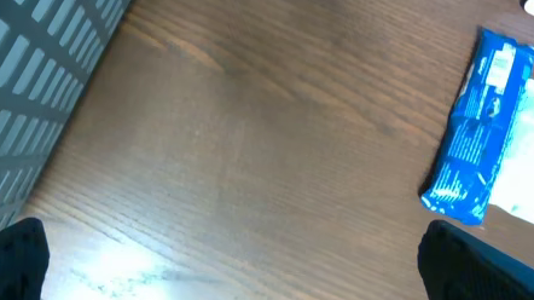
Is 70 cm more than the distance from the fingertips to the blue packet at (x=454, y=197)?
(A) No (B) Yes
B
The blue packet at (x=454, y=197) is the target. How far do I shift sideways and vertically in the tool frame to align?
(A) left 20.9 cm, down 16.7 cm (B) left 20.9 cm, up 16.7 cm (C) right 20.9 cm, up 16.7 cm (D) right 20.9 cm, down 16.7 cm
D
